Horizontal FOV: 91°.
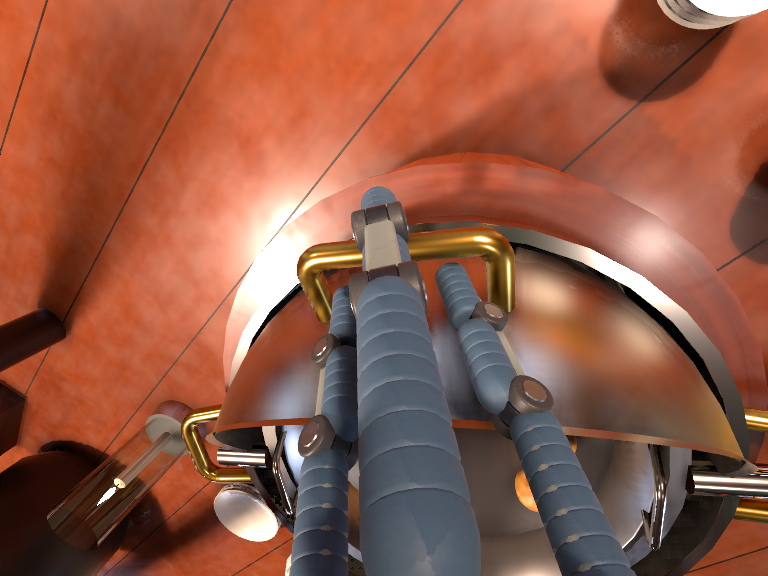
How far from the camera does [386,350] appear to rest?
0.225 ft

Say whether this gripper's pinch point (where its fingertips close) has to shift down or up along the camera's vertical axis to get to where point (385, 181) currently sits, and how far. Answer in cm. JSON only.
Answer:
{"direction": "up", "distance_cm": 7.9}

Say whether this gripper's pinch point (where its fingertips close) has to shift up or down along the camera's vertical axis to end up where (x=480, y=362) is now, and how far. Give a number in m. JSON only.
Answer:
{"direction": "down", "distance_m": 0.033}

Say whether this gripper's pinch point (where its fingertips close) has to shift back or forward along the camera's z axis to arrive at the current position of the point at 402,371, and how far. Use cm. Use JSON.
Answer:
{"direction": "back", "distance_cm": 11.2}

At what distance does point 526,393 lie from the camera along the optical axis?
12.2 centimetres

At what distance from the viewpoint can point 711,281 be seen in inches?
10.86

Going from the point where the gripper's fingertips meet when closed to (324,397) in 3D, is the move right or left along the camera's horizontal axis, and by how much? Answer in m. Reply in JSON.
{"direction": "left", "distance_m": 0.027}

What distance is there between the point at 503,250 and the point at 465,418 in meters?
0.077

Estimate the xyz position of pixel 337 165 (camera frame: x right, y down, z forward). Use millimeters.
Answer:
(-64, -168, 516)

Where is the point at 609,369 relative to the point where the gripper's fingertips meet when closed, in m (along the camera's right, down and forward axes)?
(0.104, 0.045, 0.006)

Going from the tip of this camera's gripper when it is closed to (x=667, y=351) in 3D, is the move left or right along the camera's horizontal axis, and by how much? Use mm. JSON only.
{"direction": "right", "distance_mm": 155}

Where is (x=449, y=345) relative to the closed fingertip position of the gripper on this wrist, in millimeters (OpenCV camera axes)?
(27, 34, 9)

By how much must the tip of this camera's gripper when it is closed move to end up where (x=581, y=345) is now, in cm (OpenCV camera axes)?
(9.3, 3.5, 1.2)

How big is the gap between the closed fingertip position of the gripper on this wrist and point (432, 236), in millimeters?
25

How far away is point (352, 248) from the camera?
186 millimetres

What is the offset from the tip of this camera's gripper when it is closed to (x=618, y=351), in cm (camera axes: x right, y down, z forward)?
(11.4, 3.8, 1.6)

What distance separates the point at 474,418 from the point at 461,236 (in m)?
0.081

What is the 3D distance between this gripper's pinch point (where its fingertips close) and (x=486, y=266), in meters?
0.045

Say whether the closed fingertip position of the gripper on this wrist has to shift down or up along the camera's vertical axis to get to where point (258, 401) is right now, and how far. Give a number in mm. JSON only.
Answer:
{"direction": "down", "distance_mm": 71}

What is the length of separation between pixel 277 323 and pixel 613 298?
219mm
